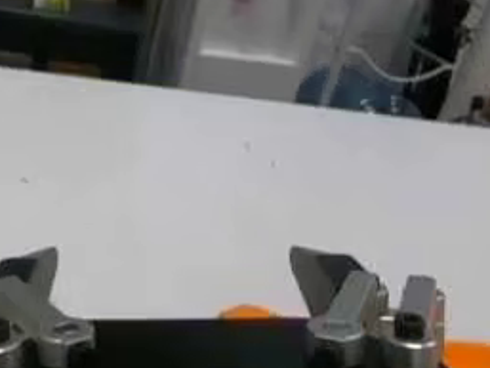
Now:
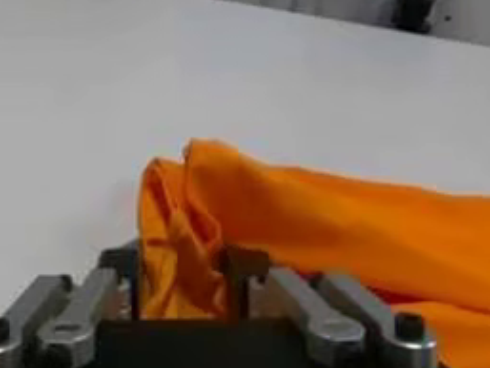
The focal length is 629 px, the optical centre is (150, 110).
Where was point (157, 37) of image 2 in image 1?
[279, 226]
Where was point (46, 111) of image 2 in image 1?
out of view
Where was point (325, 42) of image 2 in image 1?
out of view
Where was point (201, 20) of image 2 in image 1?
[323, 166]
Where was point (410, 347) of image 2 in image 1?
on the gripper
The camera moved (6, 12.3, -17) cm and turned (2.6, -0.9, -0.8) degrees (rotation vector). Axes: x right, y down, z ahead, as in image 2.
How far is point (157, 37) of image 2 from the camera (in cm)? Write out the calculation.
Match in image 1: (279, 226)
Lens distortion: small
Without the rotation = (279, 226) rotated by (-2.6, 0.9, 0.8) degrees = (289, 258)
Shift in y = 258 - 37 = 221 px
Pixels from centre = 258 - 110 = 148 px
Depth = (focal length * move down - pixels from centre * move ahead) / shift = (629 * 12.3 - 148 * (-17)) / 221 = (7736.7 - (-2516)) / 221 = 10252.7 / 221 = 46.4 cm
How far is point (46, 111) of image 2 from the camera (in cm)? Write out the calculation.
Match in image 1: out of view, so can't triangulate
Depth by eye ~ 32.6 cm
